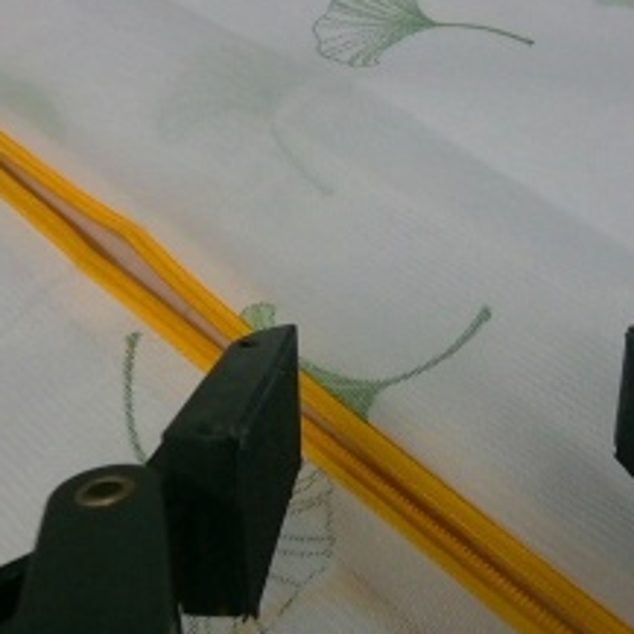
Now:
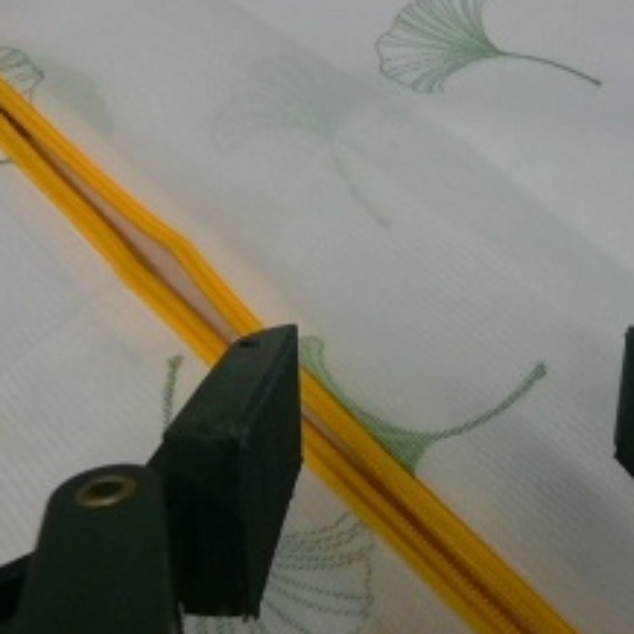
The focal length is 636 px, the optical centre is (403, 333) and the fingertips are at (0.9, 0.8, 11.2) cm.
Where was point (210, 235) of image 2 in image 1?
[162, 220]
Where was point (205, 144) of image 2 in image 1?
[153, 136]
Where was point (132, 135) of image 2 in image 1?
[83, 136]
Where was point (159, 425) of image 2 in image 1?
[121, 401]
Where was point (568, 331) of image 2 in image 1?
[514, 276]
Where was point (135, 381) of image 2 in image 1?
[97, 360]
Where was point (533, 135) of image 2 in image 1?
[470, 97]
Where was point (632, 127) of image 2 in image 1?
[566, 80]
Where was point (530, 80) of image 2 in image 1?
[464, 46]
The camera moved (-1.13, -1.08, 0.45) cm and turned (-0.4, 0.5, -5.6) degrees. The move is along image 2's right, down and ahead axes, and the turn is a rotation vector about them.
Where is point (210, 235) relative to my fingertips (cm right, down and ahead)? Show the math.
In image 1: (162, 220)
Lens distortion: small
With the camera's turn undone = (162, 220) rotated by (0.4, -0.5, 5.6) degrees = (168, 192)
Shift in y = 192 − 235 = -43 px
Pixels from centre = 192 − 333 = -141 px
Depth = (focal length × move down − pixels from centre × move ahead) ÷ shift = (636 × (-1.08) − (-141) × 0.45) ÷ (-43) = (-686.88 − (-63.45)) ÷ (-43) = -623.43 ÷ (-43) = 14.5 cm
Right of the camera = (x − centre x) × depth ÷ focal length = (210 − 403) × 14.5 ÷ 636 = -4.4 cm
Down from the camera = (y − centre y) × depth ÷ focal length = (235 − 333) × 14.5 ÷ 636 = -2.2 cm
Offset = (right, down, depth) − fingertips = (-4.4, -2.2, 14.5) − (0.9, 0.8, 11.2) = (-5.3, -3.0, 3.3) cm
Between the fingers? no
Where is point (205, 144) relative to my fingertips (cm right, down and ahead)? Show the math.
In image 1: (153, 136)
Lens distortion: small
With the camera's turn undone = (153, 136) rotated by (0.4, -0.5, 5.6) degrees = (167, 107)
Shift in x = 167 − 205 = -38 px
Pixels from centre = 167 − 403 = -236 px
Depth = (focal length × move right − pixels from centre × move ahead) ÷ shift = (636 × (-1.13) − (-236) × 0.45) ÷ (-38) = (-718.68 − (-106.2)) ÷ (-38) = -612.48 ÷ (-38) = 16.1 cm
Right of the camera = (x − centre x) × depth ÷ focal length = (205 − 403) × 16.1 ÷ 636 = -5.0 cm
Down from the camera = (y − centre y) × depth ÷ focal length = (144 − 333) × 16.1 ÷ 636 = -4.8 cm
Offset = (right, down, depth) − fingertips = (-5.0, -4.8, 16.1) − (0.9, 0.8, 11.2) = (-5.9, -5.6, 4.9) cm
Between the fingers? no
